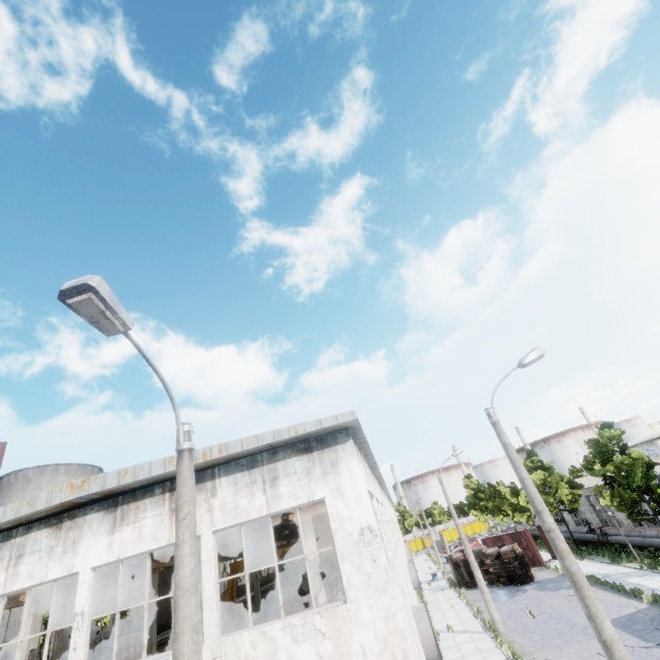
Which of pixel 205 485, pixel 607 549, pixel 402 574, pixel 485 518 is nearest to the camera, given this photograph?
pixel 205 485

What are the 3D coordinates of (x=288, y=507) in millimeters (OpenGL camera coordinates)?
(-1304, -5555, -10305)

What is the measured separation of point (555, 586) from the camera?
25.1 meters

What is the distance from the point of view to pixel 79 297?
406cm

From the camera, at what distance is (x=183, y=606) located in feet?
13.5

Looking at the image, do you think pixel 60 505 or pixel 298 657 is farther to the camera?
pixel 60 505

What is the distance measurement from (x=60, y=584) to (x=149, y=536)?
9812 mm

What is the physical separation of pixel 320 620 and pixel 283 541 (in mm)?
41959

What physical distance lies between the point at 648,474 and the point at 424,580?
3161cm

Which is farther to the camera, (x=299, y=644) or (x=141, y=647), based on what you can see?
(x=141, y=647)

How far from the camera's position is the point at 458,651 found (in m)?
18.8

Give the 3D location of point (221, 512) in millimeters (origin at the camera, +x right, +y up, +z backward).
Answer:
(-3498, -5852, -10609)

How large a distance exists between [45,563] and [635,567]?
3498 centimetres

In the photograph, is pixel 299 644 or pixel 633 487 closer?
pixel 299 644

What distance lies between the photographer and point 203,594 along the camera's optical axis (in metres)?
9.58

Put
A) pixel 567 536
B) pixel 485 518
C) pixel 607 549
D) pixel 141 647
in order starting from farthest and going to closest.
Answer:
pixel 485 518 > pixel 567 536 > pixel 607 549 > pixel 141 647

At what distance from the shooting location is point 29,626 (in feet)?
45.3

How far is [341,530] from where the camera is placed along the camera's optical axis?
973 cm

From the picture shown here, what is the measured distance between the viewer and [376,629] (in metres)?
8.50

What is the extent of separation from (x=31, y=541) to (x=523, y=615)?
2726cm

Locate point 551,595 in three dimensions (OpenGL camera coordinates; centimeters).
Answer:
(1570, -1885, -2342)

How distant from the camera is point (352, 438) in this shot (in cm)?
1151

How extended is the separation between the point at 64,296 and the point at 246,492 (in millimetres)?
8828
